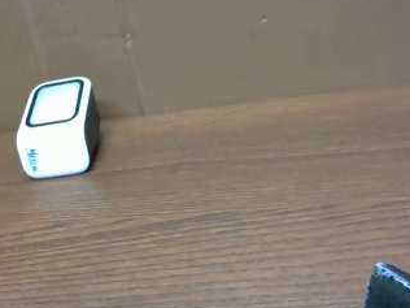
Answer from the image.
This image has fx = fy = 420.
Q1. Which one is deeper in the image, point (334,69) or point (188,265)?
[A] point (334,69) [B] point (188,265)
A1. A

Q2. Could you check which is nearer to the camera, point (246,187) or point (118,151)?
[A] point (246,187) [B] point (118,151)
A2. A

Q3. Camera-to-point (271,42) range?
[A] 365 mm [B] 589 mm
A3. B

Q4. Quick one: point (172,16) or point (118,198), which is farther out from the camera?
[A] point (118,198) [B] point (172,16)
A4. B

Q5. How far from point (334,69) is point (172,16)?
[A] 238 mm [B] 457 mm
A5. A

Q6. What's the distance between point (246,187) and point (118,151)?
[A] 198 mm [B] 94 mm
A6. A

